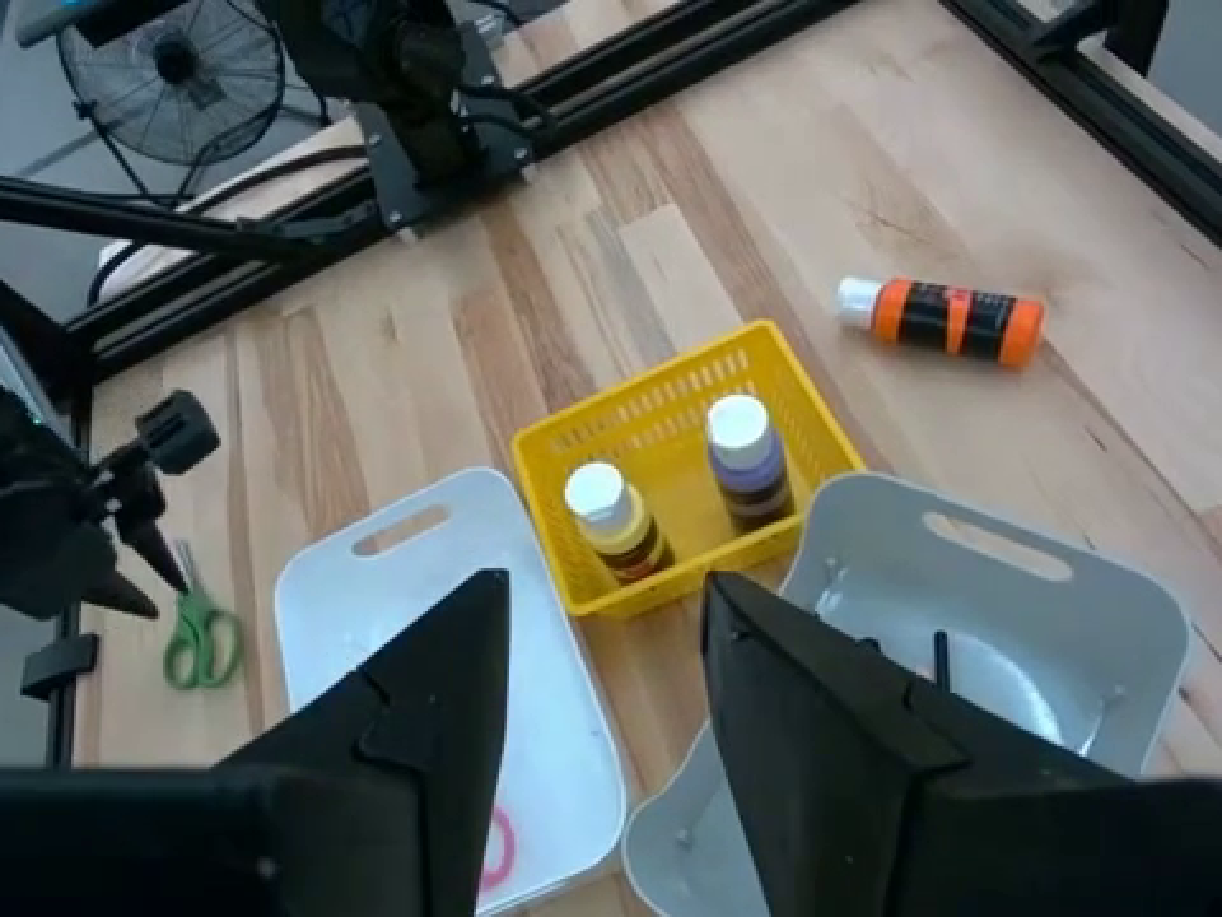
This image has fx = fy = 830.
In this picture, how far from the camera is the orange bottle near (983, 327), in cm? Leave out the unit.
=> 42.1
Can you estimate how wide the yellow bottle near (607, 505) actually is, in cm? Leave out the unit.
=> 3.1
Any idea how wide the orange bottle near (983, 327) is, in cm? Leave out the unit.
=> 3.3
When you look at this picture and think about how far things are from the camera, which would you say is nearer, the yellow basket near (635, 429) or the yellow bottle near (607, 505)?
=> yellow bottle
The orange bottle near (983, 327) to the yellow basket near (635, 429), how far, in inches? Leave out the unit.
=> 7.3
